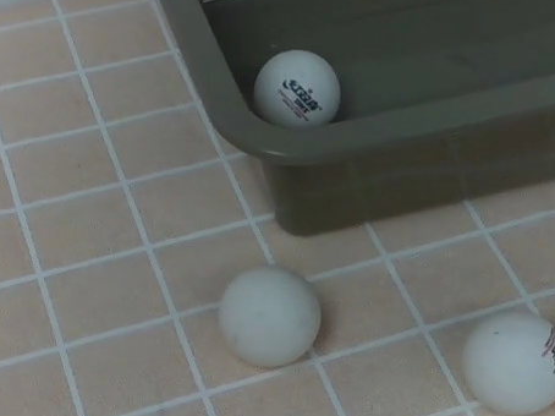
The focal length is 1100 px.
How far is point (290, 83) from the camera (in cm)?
49.3
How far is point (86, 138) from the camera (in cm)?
51.6
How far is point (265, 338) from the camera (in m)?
0.420
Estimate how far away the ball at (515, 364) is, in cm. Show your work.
Physical size ≈ 3.9 cm
Endpoints: (515, 310), (515, 415)
Apparent size = 415 - 310 = 105 px
Depth = focal length · physical size / apparent size = 1100 · 3.9 / 105 = 40.9 cm
